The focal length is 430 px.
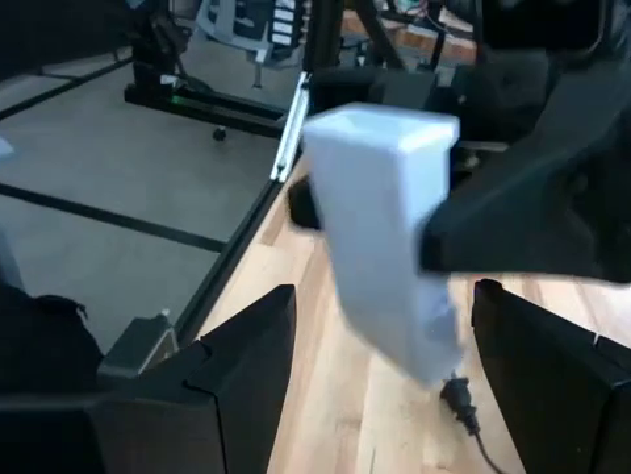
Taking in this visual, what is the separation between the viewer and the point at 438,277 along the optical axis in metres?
0.093

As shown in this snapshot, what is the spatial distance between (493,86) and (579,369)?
0.385 ft

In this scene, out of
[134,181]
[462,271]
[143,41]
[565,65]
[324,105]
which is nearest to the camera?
[462,271]

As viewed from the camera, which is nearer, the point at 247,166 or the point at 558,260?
the point at 558,260

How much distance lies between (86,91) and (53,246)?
4.392ft

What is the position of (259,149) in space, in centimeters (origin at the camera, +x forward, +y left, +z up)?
(226.4, 28.5, 45.5)

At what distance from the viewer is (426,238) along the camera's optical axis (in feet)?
0.286

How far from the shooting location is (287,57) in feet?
6.061

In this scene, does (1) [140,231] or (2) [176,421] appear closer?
(2) [176,421]

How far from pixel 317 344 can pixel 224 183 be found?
1697mm

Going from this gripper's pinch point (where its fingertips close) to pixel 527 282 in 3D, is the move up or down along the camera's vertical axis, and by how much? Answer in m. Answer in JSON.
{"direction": "down", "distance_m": 0.033}

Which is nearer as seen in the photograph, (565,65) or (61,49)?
(565,65)

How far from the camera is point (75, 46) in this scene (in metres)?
2.623

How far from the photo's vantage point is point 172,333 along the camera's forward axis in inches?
11.87

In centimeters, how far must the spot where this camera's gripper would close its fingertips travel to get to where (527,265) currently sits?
3.7

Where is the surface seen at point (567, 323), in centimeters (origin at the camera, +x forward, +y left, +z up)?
(7.7, -4.8, -1.6)

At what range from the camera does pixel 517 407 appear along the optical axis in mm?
81

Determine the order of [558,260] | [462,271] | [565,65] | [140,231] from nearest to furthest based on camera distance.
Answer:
[462,271] → [558,260] → [565,65] → [140,231]

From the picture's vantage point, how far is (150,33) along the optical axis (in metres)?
0.601

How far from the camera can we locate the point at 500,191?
3.73 inches

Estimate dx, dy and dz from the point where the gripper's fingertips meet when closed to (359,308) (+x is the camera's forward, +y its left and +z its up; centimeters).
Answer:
(0.2, 0.9, 0.0)

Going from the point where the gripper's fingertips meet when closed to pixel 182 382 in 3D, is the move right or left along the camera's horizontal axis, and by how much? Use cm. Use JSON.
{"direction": "left", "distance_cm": 3.9}

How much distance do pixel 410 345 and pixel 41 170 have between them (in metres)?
2.132

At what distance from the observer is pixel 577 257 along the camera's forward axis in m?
0.120

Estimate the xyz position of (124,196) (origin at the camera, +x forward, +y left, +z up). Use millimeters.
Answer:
(1802, 767, 162)

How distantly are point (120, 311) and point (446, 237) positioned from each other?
144.4 centimetres

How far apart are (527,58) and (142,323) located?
269 mm
